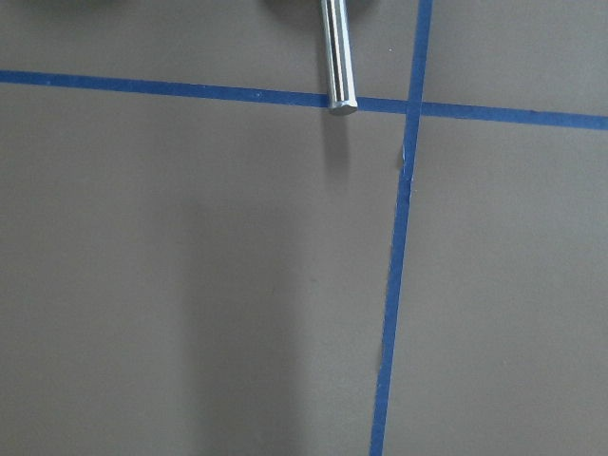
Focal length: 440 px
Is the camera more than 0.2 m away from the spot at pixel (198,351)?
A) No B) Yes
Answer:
B)
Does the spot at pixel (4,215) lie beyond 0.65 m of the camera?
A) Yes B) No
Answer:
B)
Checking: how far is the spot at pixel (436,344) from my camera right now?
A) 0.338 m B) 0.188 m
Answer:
A)
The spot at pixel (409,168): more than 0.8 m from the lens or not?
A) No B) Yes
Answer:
A)
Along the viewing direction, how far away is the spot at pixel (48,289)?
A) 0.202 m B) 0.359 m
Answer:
B)
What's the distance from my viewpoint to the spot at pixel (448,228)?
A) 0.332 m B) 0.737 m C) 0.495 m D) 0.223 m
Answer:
A)
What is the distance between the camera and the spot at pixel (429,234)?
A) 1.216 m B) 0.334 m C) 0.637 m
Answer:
B)
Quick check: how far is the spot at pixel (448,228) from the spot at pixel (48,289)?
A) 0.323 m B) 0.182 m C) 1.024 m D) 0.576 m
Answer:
A)
